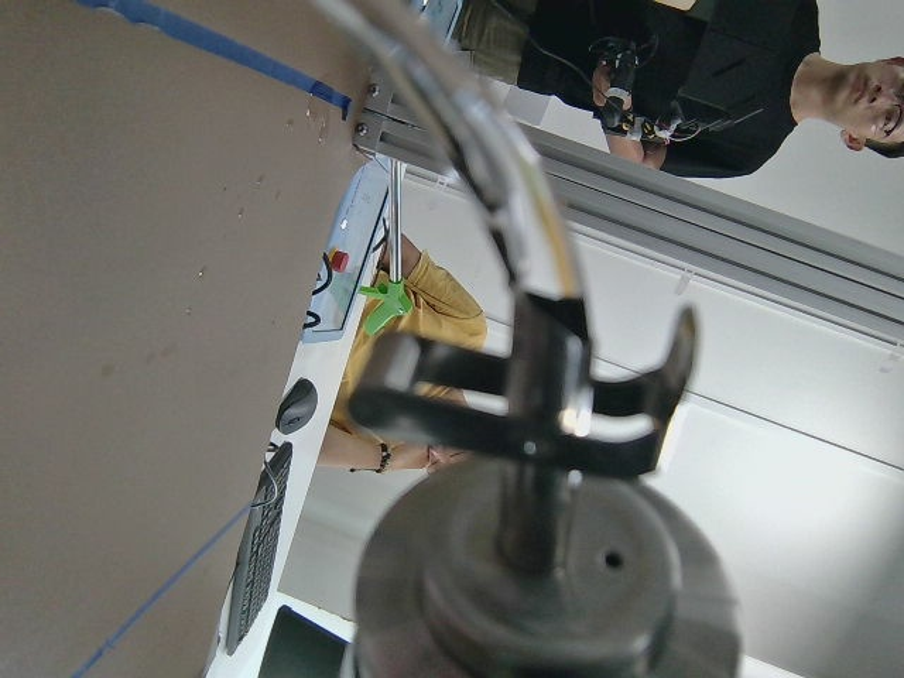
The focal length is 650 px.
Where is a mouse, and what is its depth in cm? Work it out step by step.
Pixel: (300, 403)
Edge pixels: (284, 434), (310, 382)
Span in the image = √((310 − 284)² + (434 − 382)²) = 58 px
Real span ≈ 9.2 cm
Depth = focal length × real span / span in the image = 650 × 9.2 / 58 = 103.1 cm
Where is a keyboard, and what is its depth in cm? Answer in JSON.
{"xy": [256, 558], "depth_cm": 112.4}
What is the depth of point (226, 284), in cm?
43.4
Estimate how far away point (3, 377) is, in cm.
26.3
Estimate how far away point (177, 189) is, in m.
0.34
